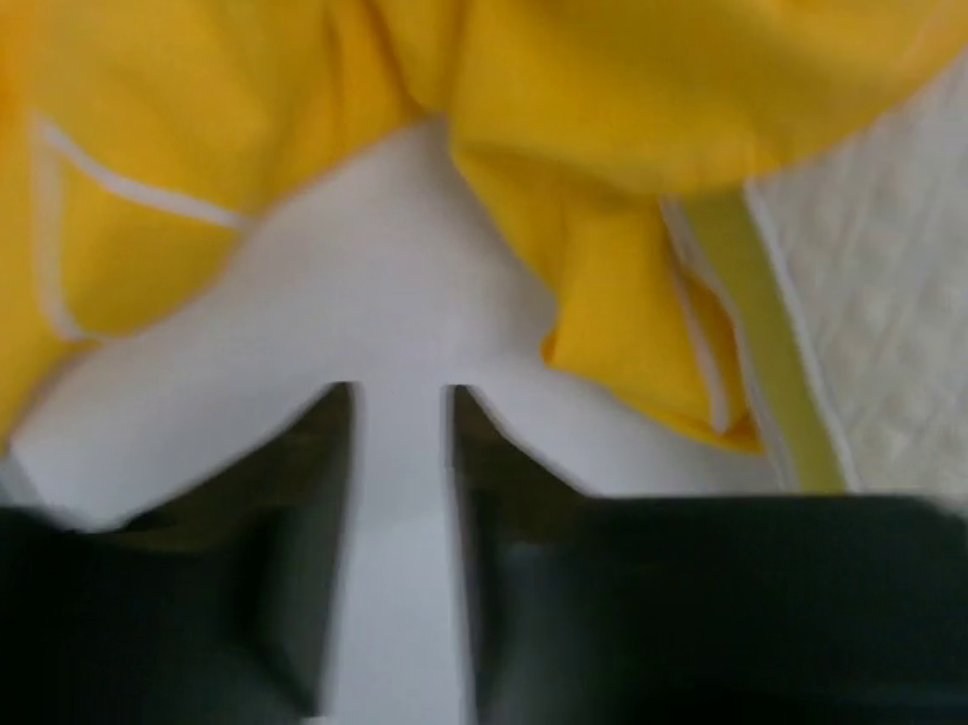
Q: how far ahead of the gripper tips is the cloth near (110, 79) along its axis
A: About 8.9 centimetres, forward only.
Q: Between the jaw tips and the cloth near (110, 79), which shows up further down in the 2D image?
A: In the 2D image, the jaw tips appear further down.
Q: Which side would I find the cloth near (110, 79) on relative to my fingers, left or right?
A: I'd say left.
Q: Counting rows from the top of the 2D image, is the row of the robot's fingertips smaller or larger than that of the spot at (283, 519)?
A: The row number is smaller for the robot's fingertips.
